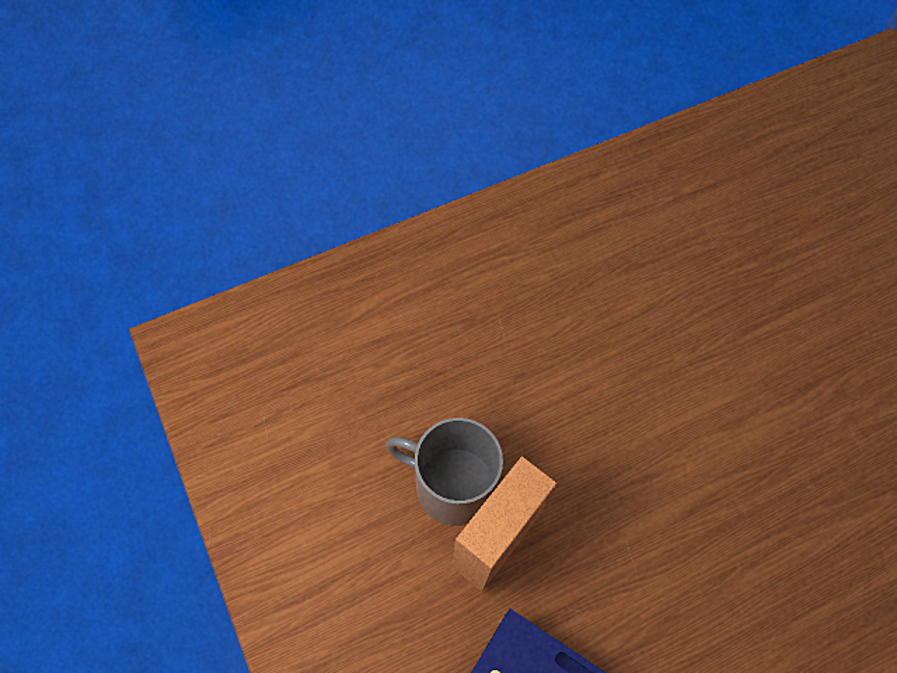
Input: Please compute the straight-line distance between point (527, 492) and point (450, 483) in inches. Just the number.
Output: 6.6
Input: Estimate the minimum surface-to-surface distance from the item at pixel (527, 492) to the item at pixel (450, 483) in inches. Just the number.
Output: 0.3
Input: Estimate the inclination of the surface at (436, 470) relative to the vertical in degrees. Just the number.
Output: 90
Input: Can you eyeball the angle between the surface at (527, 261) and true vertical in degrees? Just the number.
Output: 90
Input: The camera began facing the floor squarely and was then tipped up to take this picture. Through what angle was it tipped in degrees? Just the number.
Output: 25
